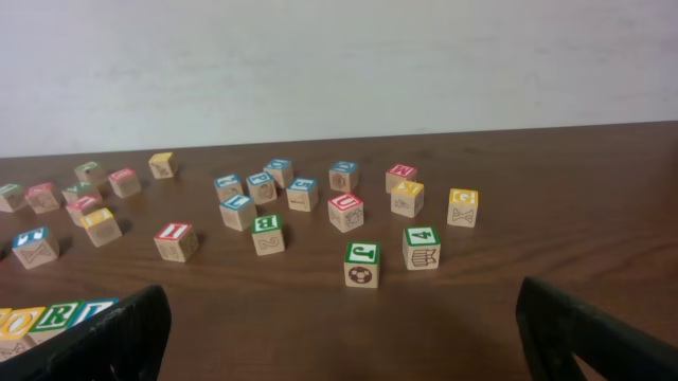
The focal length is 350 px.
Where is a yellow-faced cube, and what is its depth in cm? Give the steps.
Pixel: (462, 210)
Opposite edges: (461, 226), (465, 189)
Size in the image = √((465 − 461)² + (226 − 189)²) = 37 px
Actual size ≈ 4.2 cm
Distance from the camera = focal length × actual size / size in the image = 350 × 4.2 / 37 = 39.7 cm
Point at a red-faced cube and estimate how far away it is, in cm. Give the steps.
Pixel: (177, 243)
Opposite edges: (167, 224), (186, 261)
Size in the image = √((186 − 167)² + (261 − 224)²) = 42 px
Actual size ≈ 4.6 cm
Distance from the camera = focal length × actual size / size in the image = 350 × 4.6 / 42 = 38.3 cm
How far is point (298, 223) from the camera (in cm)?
41.6
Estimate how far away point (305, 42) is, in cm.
55.0
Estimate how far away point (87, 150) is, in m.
0.663
